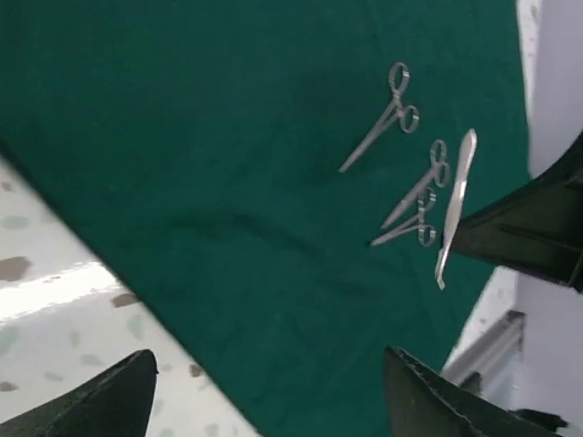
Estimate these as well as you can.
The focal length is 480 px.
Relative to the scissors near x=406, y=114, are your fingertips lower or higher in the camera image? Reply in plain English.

In the camera image, the fingertips appear lower than the scissors near x=406, y=114.

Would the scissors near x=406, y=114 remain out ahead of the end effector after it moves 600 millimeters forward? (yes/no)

No

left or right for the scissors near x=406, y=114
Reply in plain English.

Horizontally, the scissors near x=406, y=114 is offset from the gripper to the right.

